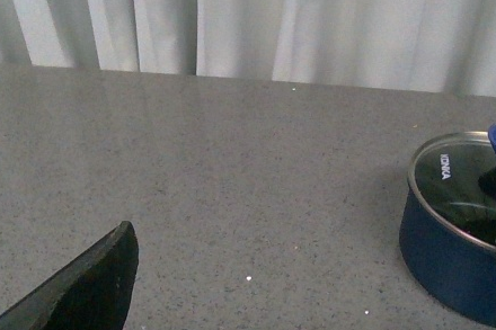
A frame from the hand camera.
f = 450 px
The gap from the gripper tips to the pot at <453, 253> is around 276 millimeters.
